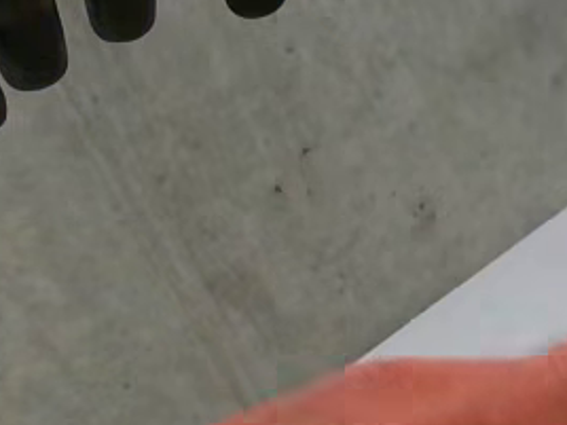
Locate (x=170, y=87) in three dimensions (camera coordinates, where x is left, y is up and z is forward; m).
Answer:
(0.081, 0.088, 0.615)

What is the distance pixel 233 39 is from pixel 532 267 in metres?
0.30

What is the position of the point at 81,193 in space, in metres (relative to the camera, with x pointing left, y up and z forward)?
(0.139, 0.012, 0.580)

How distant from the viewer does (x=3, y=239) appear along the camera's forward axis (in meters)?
0.55

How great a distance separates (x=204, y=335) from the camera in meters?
0.61

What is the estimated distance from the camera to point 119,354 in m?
0.58

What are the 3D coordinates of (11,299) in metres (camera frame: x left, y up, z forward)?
(0.182, -0.059, 0.553)

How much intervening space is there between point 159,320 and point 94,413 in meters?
0.08

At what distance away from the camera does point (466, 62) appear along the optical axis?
2.439 ft

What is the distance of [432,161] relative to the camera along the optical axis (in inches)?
28.37

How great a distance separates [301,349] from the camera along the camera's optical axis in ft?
2.14

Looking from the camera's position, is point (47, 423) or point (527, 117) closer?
point (47, 423)

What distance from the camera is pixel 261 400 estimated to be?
63.1 centimetres

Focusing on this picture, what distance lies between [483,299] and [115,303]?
0.943 feet

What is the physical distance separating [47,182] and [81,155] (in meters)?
0.03

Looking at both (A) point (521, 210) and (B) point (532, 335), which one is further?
(A) point (521, 210)

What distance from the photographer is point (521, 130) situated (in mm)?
770

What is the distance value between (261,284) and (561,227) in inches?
11.10

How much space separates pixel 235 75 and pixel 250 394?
9.51 inches

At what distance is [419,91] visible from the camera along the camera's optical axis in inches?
28.29

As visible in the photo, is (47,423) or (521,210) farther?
(521,210)
